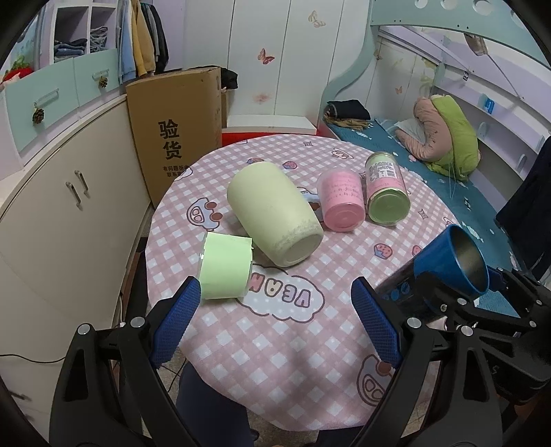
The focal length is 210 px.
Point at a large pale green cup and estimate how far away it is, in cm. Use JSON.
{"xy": [274, 215], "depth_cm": 20.0}
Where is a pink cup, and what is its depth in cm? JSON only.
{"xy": [341, 201], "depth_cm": 24.7}
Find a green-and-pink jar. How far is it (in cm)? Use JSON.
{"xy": [387, 189], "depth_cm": 25.8}
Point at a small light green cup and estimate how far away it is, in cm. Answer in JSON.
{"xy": [226, 266], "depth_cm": 16.8}
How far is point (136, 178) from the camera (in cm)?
96.6
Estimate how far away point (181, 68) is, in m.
1.136
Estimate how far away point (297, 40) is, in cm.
113.4
